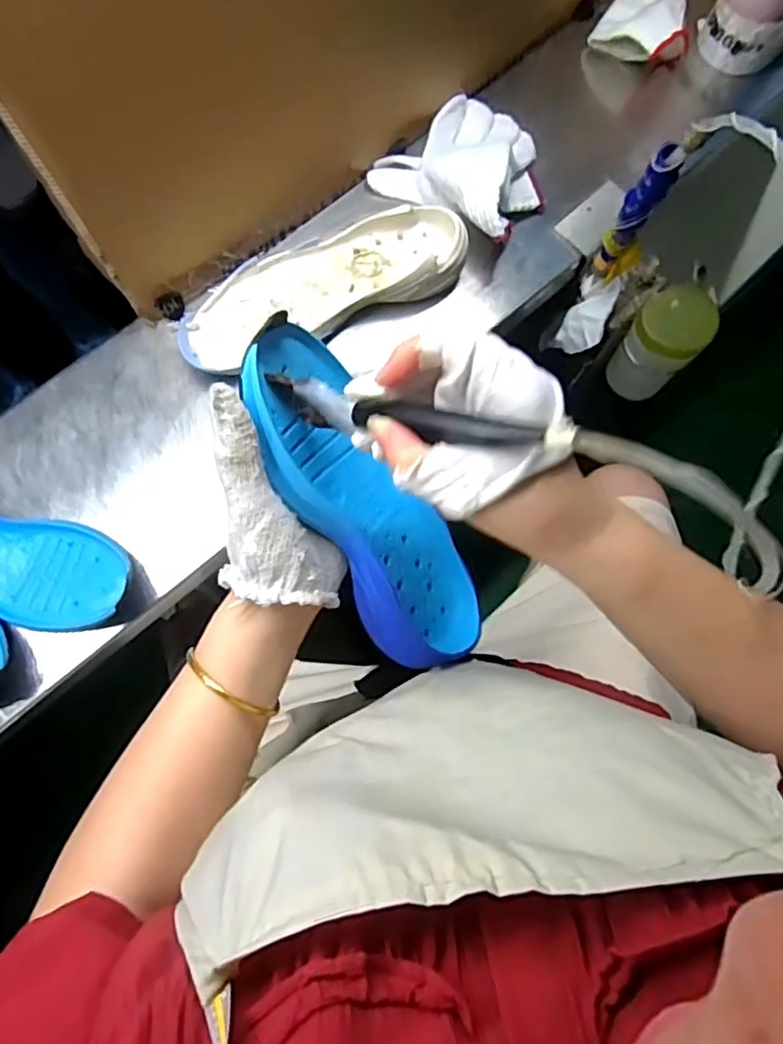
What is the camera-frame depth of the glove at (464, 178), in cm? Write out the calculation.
Opposite edges: (390, 155), (535, 212)
Real size across the line of sight ≈ 15.9 cm
Size in pixels = sqrt((535 - 390)^2 + (212 - 155)^2) = 156 px
Focal length ≈ 630 px
Depth = focal length * real size / size in pixels = 630 * 15.9 / 156 = 64.2 cm
